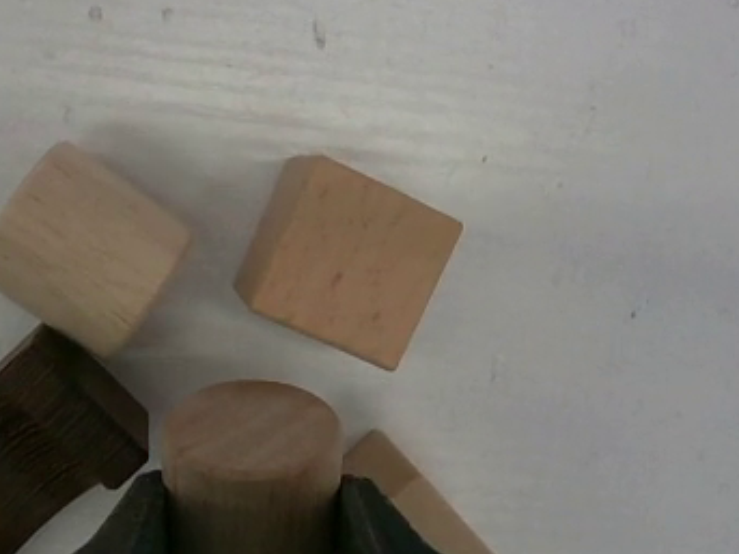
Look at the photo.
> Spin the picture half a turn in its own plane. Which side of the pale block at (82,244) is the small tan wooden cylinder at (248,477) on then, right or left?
left
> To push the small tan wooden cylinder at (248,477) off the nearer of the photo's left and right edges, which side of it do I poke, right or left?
right
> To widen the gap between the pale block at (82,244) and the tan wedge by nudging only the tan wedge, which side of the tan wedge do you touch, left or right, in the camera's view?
left
